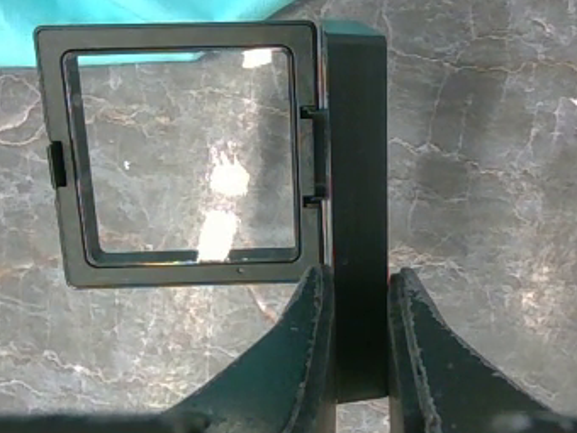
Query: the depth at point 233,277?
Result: about 20.4 centimeters
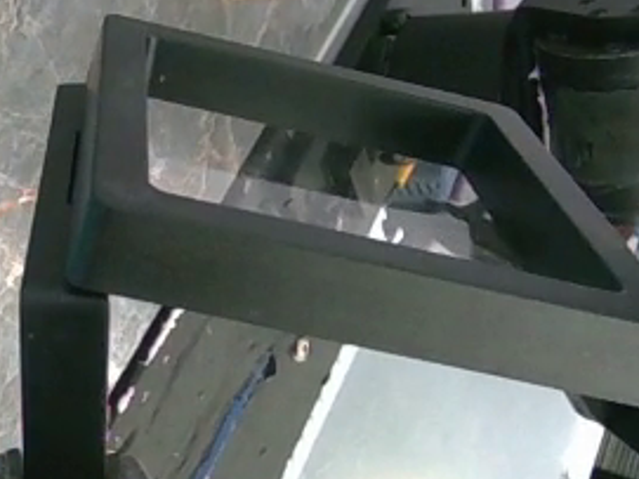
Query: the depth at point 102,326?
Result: about 11.1 centimeters
